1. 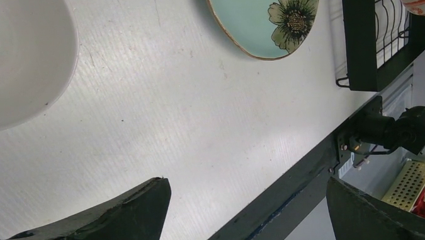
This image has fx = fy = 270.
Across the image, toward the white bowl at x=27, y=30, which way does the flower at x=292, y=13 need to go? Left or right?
Left
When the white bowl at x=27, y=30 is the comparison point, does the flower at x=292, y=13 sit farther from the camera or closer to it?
Farther
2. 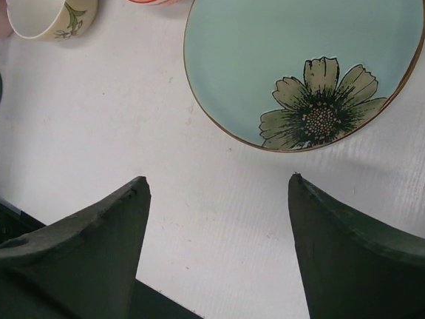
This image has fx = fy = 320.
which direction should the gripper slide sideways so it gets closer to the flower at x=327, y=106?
Right
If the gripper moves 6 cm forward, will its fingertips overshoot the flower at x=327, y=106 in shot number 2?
No
